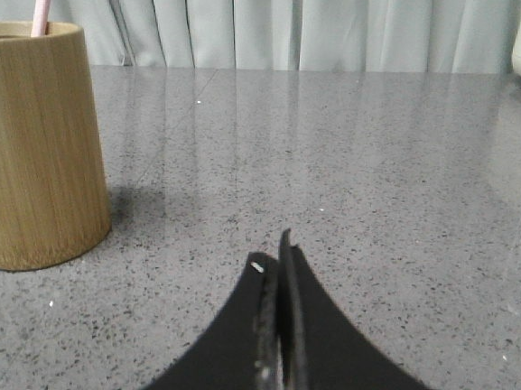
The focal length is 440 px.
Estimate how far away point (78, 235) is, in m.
0.269
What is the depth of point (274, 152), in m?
0.428
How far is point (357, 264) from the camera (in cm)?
26.8
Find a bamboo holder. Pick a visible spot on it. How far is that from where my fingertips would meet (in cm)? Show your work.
Where the fingertips would meet: pixel (279, 284), depth ≈ 11.7 cm
Bamboo holder: pixel (45, 198), depth ≈ 24.8 cm
Ahead = object depth - fingertip depth = 24.8 - 11.7 = 13.1 cm
Right of the fingertips ≈ -12.6 cm
Down from the fingertips ≈ -1.2 cm
Total distance = sqrt(ahead^2 + right^2 + down^2) = sqrt(13.1^2 + (-12.6)^2 + (-1.2)^2) = 18.2 cm
